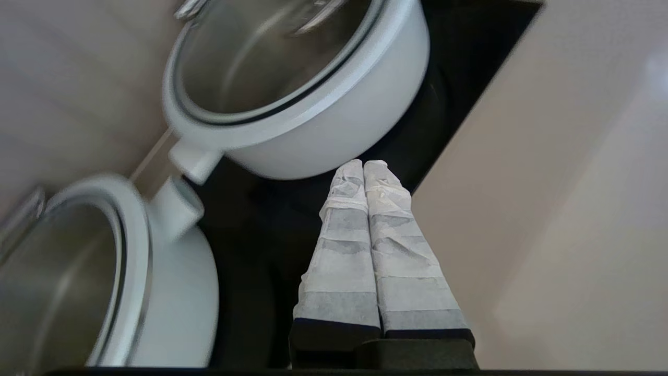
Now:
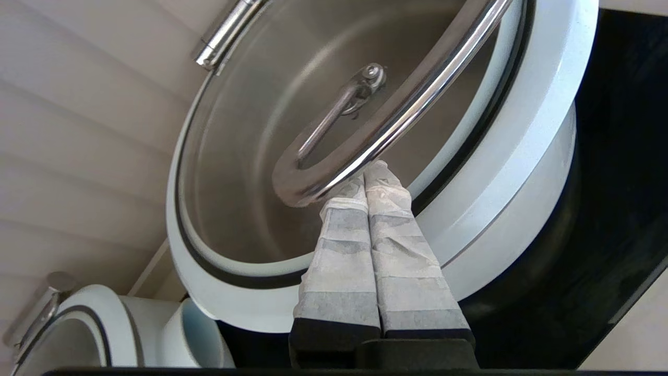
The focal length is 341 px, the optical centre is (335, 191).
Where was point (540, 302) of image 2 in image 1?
[413, 146]
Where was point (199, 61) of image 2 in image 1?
[178, 14]
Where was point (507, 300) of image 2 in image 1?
[395, 149]
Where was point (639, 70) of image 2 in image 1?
[465, 21]
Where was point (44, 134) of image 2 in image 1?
[41, 58]
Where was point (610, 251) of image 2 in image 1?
[449, 113]
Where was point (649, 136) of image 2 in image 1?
[469, 54]
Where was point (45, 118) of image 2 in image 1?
[43, 44]
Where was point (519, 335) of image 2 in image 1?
[402, 166]
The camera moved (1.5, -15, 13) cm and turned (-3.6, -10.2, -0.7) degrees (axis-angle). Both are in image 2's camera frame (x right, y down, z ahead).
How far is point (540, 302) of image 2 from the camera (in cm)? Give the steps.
In image 1: (413, 146)
Lens distortion: small
Without the rotation = (413, 146) rotated by (3.6, 10.2, 0.7) degrees = (482, 122)
Disparity in y = 122 − 302 = -180 px
Pixels from centre = 122 − 191 = -69 px
Depth = (focal length × move down − pixels from centre × move ahead) ÷ disparity = (341 × (-15) − (-69) × 13) ÷ (-180) = (-5115 − (-897)) ÷ (-180) = -4218 ÷ (-180) = 23.4 cm
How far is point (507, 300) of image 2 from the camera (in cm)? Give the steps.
In image 1: (395, 149)
Lens distortion: small
Without the rotation = (395, 149) rotated by (3.6, 10.2, 0.7) degrees = (462, 126)
Disparity in y = 126 − 300 = -174 px
Pixels from centre = 126 − 191 = -65 px
Depth = (focal length × move down − pixels from centre × move ahead) ÷ disparity = (341 × (-15) − (-65) × 13) ÷ (-174) = (-5115 − (-845)) ÷ (-174) = -4270 ÷ (-174) = 24.5 cm
